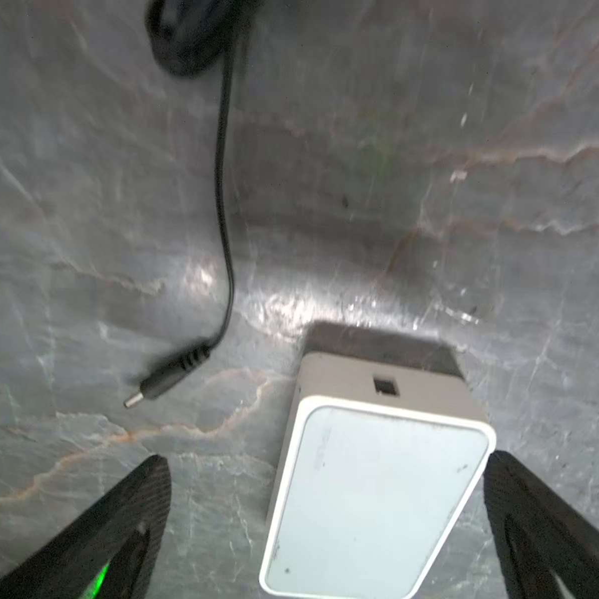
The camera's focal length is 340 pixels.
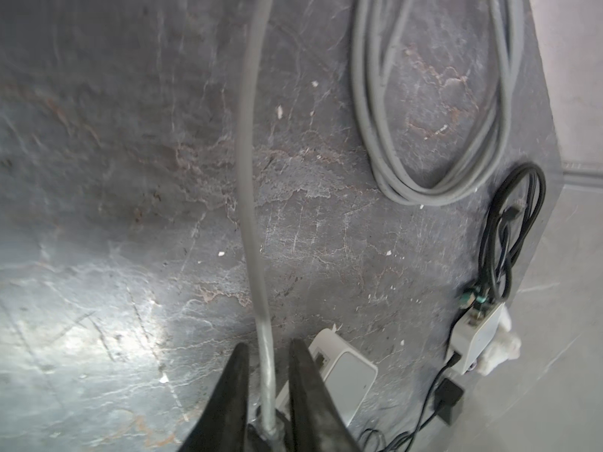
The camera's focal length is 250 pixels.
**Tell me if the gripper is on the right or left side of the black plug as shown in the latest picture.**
left

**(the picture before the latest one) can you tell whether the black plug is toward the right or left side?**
left

